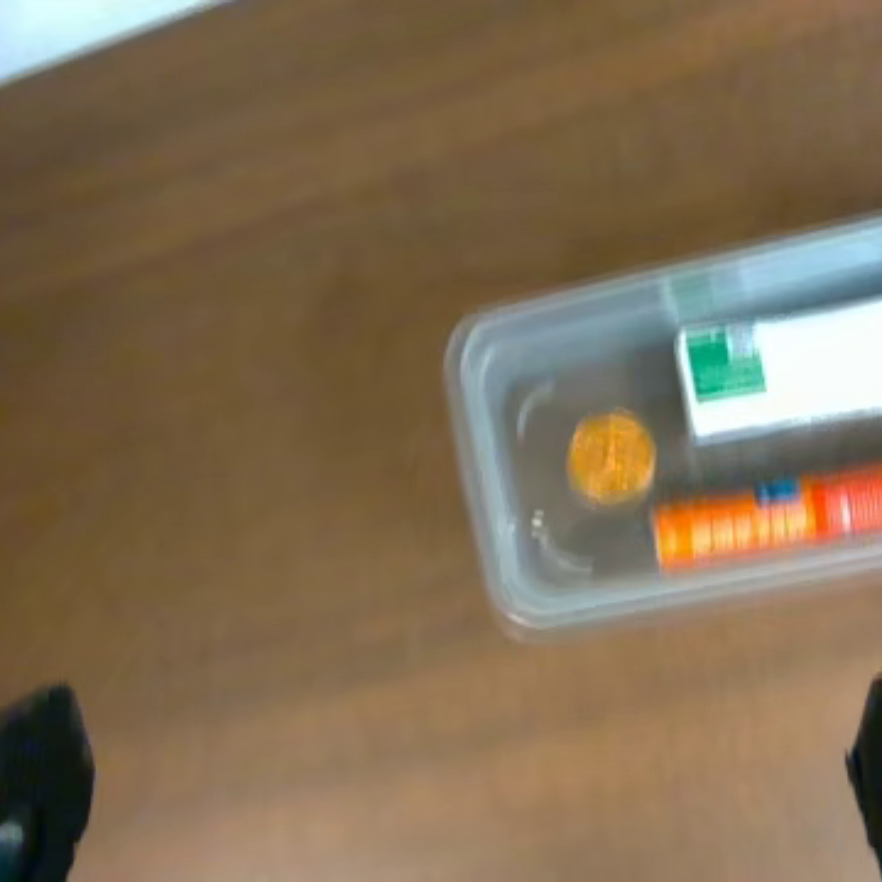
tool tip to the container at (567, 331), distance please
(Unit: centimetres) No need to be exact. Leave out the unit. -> 28
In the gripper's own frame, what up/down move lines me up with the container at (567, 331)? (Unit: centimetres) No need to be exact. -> down 4
